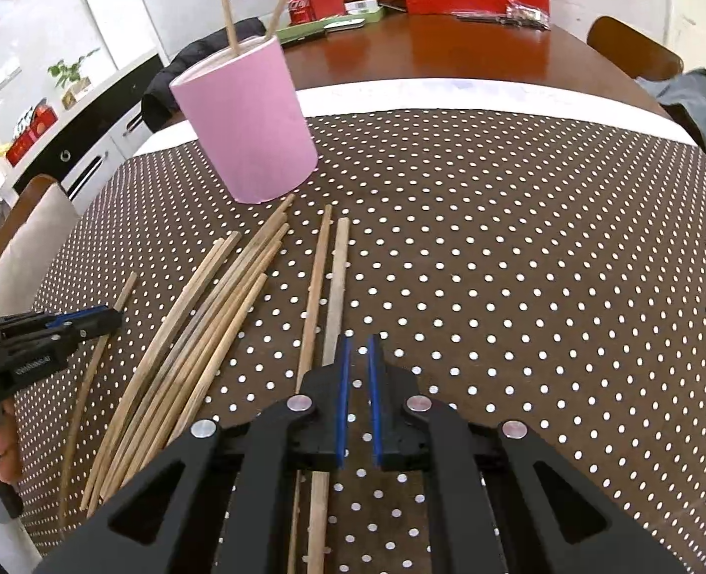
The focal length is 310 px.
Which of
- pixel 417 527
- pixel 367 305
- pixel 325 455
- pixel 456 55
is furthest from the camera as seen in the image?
pixel 456 55

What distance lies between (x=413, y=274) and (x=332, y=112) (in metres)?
0.21

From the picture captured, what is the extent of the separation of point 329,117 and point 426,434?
28.4 cm

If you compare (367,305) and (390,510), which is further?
(367,305)

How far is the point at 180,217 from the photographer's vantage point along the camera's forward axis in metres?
0.23

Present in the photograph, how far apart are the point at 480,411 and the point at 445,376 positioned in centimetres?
2.3

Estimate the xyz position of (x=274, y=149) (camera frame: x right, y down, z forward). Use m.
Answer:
(-0.054, -0.092, 0.190)

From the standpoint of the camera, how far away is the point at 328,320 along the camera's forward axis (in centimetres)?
15.6

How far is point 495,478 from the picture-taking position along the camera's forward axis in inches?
2.46

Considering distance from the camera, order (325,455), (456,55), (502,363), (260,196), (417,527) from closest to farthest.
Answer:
1. (325,455)
2. (417,527)
3. (502,363)
4. (260,196)
5. (456,55)

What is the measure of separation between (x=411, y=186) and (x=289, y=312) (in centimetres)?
11.0

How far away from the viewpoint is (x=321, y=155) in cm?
23.3

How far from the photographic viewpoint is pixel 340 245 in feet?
0.59

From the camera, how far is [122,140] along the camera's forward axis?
89.3 cm

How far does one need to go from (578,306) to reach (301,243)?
162 mm

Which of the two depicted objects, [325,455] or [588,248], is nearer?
[325,455]

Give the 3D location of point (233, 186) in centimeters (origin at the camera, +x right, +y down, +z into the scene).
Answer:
(-9.1, -7.5, 21.4)

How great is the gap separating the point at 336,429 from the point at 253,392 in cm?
8.1

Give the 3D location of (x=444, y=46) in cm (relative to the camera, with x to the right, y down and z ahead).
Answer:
(14.2, -37.1, 36.0)

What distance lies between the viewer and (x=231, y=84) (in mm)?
145

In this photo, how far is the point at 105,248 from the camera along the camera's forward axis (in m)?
0.25

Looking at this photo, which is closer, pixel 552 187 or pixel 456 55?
pixel 552 187

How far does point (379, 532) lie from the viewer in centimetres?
9.8
